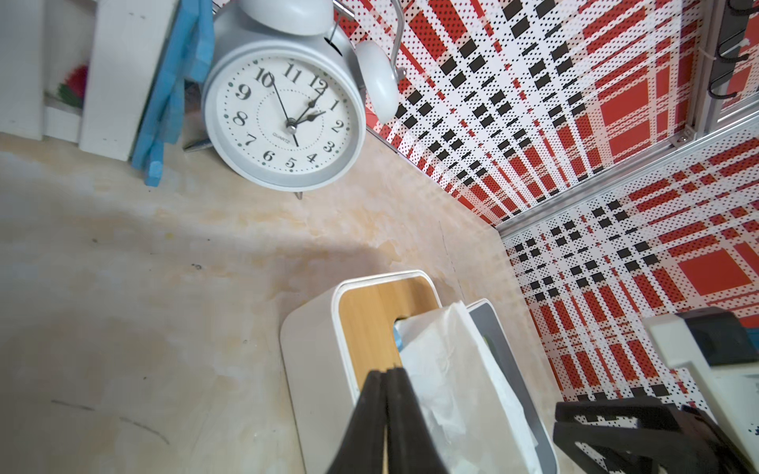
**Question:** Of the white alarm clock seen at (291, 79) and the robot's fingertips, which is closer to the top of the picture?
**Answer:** the white alarm clock seen at (291, 79)

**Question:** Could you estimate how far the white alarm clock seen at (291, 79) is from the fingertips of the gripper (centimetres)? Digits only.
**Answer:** 17

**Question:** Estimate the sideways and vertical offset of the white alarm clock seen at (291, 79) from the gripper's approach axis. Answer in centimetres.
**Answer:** left by 6 and up by 9

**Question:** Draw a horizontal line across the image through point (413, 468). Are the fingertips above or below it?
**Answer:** above

